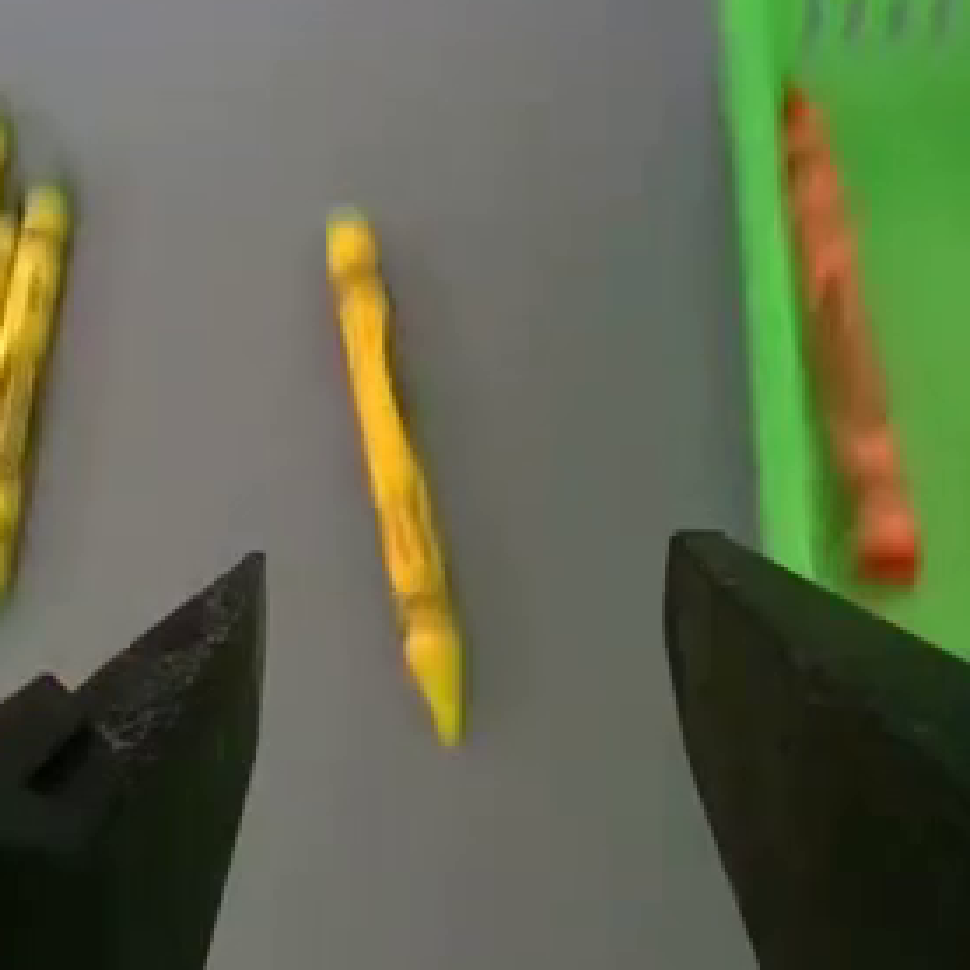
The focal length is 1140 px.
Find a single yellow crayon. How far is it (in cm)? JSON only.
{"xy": [390, 481], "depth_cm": 18.1}
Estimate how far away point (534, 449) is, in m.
0.187
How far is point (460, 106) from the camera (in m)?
0.222
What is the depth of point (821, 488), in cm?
17.1
